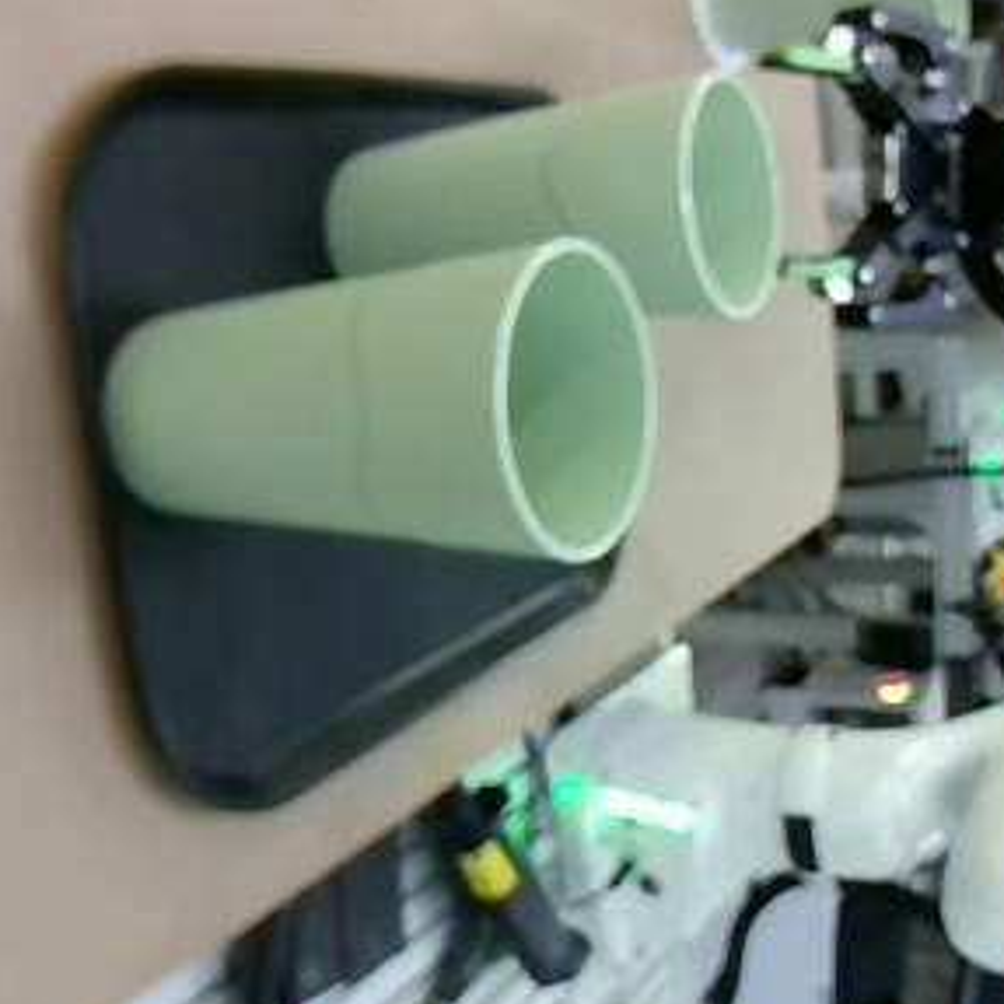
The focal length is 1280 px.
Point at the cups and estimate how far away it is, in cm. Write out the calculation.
Pixel: (383, 393)
Opposite edges: (379, 274), (379, 536)
Size in the image = 536 - 274 = 262 px
Real size ≈ 7.2 cm
Depth = focal length * real size / size in the image = 1280 * 7.2 / 262 = 35.2 cm
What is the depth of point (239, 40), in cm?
42.5
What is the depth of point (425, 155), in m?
0.454
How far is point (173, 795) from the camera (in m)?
0.421
